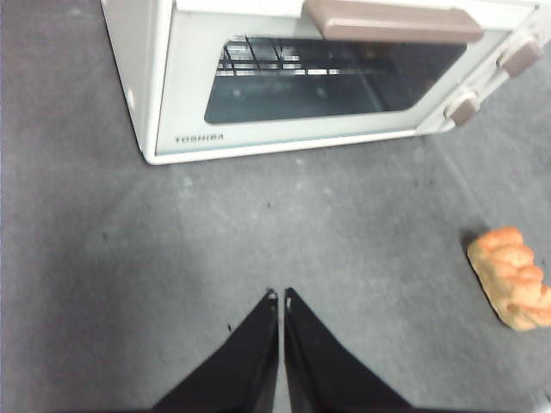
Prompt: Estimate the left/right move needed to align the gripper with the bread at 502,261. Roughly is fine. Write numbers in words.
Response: right by two hundred twenty-three millimetres

